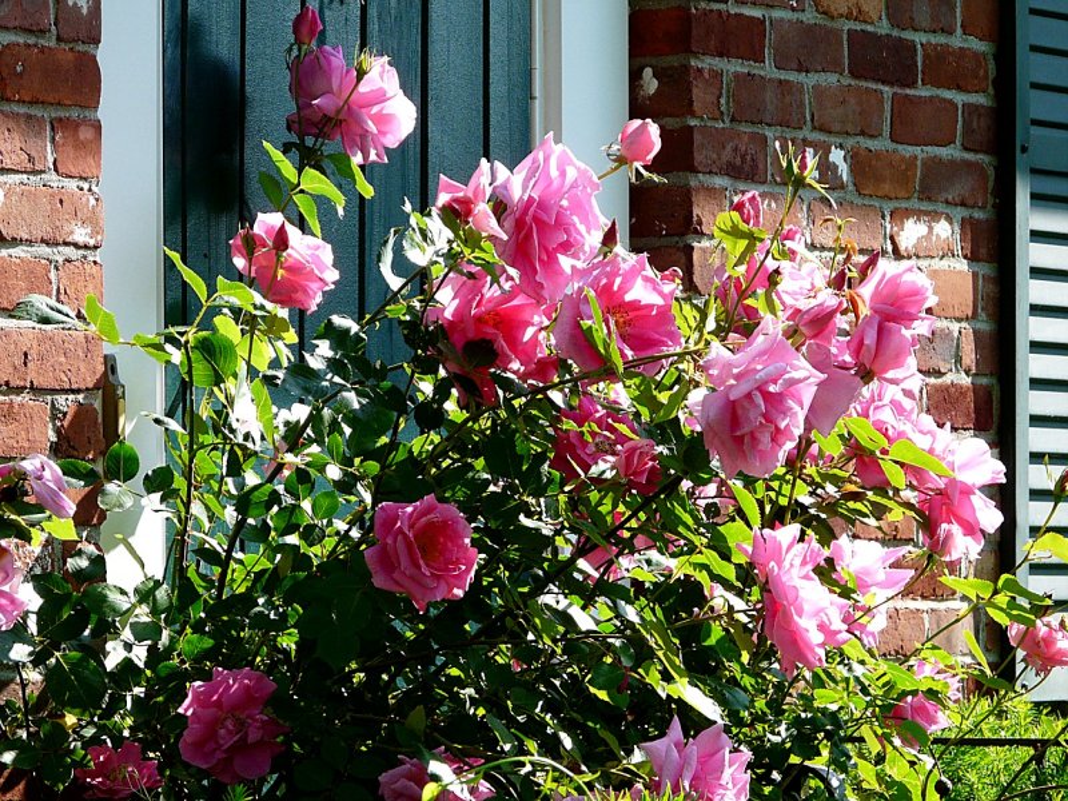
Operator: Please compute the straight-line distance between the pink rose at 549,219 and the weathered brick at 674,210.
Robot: Just about 0.83 m.
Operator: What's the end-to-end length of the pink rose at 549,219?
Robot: Maybe 0.14 m.
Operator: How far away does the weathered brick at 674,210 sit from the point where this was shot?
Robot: I'd estimate 2.57 m.
